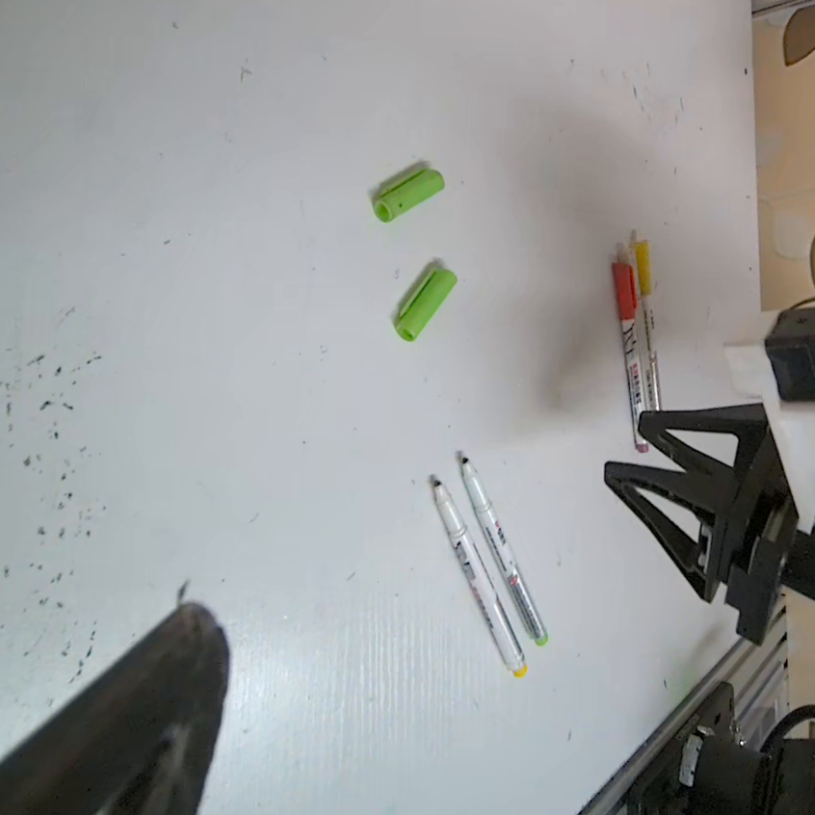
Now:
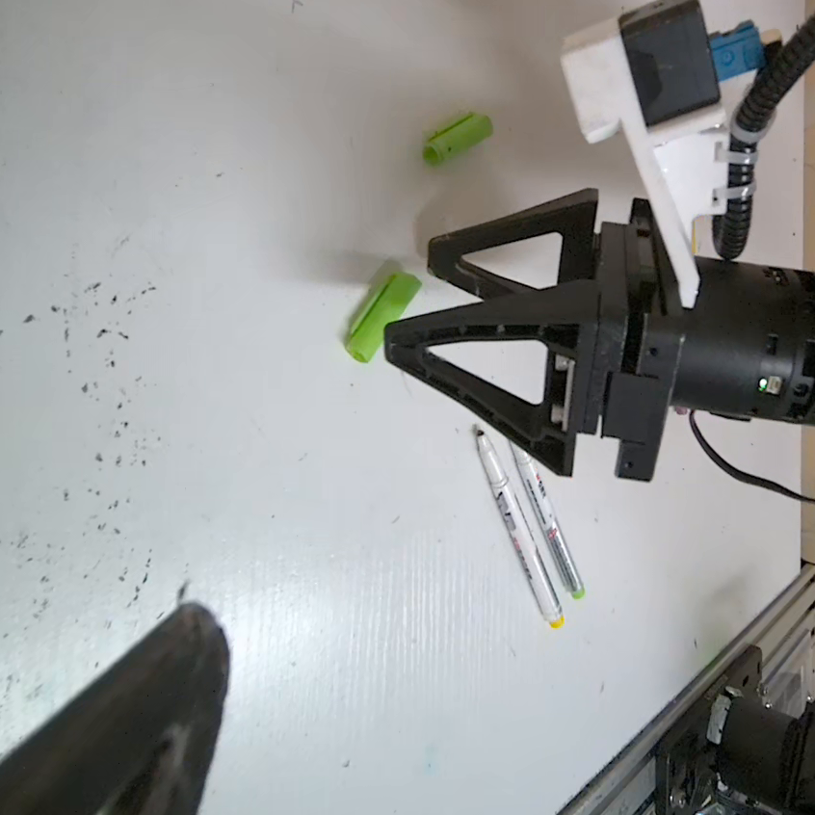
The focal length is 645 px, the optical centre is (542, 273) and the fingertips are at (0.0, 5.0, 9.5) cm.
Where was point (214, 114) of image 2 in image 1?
[162, 184]
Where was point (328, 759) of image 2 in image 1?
out of view
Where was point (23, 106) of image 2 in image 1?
out of view
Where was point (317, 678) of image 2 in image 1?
[270, 745]
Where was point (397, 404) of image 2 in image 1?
[350, 460]
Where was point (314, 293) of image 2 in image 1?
[267, 355]
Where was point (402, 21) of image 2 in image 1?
[353, 84]
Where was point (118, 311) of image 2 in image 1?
[62, 382]
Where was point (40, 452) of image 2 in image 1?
out of view
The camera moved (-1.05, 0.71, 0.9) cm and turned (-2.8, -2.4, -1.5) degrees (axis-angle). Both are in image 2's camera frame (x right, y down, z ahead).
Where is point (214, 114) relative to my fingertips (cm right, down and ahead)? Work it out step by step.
Same point in image 1: (162, 184)
Lens distortion: small, but non-square pixels can throw off triangulation
Depth by eye ≈ 22.5 cm
Right of the camera ≈ -11.5 cm
Down from the camera ≈ -5.2 cm
Offset = (right, down, depth) - fingertips = (-11.5, -5.2, 22.5) - (0.0, 5.0, 9.5) = (-11.5, -10.2, 13.0) cm
Would the fingertips close on that exact spot? no
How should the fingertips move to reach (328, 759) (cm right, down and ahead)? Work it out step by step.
Same point in image 1: out of view, so can't triangulate
Depth by eye ≈ 25.6 cm
Right of the camera ≈ -8.6 cm
Down from the camera ≈ 18.1 cm
Offset = (right, down, depth) - fingertips = (-8.6, 18.1, 25.6) - (0.0, 5.0, 9.5) = (-8.6, 13.1, 16.1) cm
Would the fingertips close on that exact spot? no
